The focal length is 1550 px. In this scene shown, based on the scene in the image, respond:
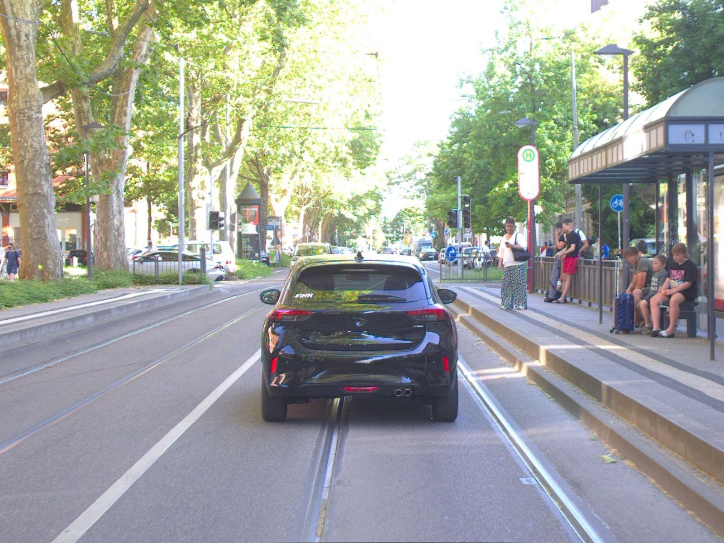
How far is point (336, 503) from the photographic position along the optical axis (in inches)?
373

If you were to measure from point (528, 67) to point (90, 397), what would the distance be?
63.1m

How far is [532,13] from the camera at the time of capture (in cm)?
7396

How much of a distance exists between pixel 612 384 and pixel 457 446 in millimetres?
2077

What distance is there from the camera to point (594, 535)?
27.4 ft

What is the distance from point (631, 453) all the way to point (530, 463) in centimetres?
72

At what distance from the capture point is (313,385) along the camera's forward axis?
1248cm

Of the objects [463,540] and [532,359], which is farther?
[532,359]

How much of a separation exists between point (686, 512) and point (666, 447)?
1.83 metres

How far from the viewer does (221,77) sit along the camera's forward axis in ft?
248

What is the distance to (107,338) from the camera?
25761 mm

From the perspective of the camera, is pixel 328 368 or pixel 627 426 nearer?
pixel 627 426

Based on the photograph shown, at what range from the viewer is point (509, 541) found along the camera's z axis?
8.05 meters

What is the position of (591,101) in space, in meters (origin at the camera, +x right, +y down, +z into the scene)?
(11.35, -8.33, 76.40)

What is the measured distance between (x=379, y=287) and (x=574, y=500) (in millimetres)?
3854

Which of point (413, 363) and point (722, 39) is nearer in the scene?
point (413, 363)

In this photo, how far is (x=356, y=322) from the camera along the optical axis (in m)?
12.6

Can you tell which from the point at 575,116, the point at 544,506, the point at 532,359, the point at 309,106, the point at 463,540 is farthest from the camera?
the point at 575,116

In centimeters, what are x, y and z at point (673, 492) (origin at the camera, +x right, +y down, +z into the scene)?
(190, 133, 941)

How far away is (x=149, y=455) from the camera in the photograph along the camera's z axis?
1113 centimetres

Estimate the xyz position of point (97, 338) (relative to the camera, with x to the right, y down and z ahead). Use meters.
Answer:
(-4.36, 1.10, 25.63)

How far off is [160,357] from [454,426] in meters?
9.09

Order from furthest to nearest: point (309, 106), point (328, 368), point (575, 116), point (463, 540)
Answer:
point (575, 116) > point (309, 106) > point (328, 368) > point (463, 540)
